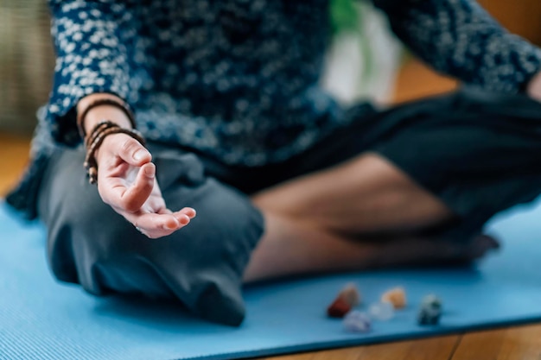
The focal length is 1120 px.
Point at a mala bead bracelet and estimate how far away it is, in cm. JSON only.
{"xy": [98, 141], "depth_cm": 137.7}
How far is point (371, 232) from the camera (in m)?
1.839
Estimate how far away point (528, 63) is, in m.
1.626
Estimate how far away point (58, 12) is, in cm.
156.0
